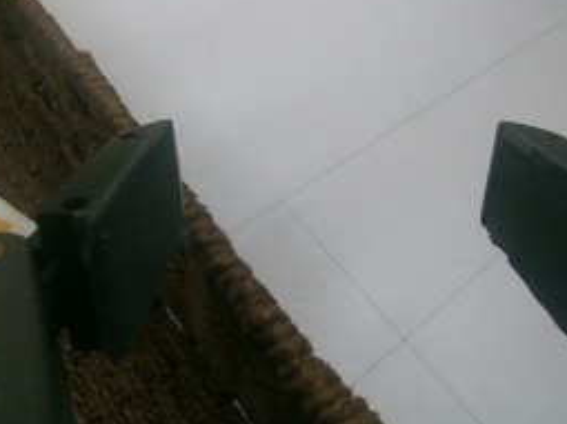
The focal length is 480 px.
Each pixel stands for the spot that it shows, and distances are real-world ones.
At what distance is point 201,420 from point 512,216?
0.149 metres

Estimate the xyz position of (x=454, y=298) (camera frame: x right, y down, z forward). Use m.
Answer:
(0.080, 0.041, 0.224)

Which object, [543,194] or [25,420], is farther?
[543,194]

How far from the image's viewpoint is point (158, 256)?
0.097m

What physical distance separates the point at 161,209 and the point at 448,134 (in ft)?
0.718

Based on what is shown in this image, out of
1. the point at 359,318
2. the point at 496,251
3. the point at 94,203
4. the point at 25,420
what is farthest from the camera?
the point at 496,251

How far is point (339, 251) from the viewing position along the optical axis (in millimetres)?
232

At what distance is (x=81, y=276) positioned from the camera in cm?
7.6

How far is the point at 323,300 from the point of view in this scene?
219 mm

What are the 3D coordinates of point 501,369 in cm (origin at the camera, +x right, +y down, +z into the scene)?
(9.5, 6.9, 20.9)

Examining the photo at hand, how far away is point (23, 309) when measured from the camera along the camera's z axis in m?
0.063

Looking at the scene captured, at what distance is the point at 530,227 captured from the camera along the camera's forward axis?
0.093 metres

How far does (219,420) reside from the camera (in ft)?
0.638

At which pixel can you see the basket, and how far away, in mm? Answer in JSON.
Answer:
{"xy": [274, 342], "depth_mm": 98}

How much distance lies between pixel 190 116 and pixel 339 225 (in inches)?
4.24

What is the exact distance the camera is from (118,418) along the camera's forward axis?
0.193 metres

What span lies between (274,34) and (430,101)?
11.1cm

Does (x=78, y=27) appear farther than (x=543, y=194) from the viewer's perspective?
Yes
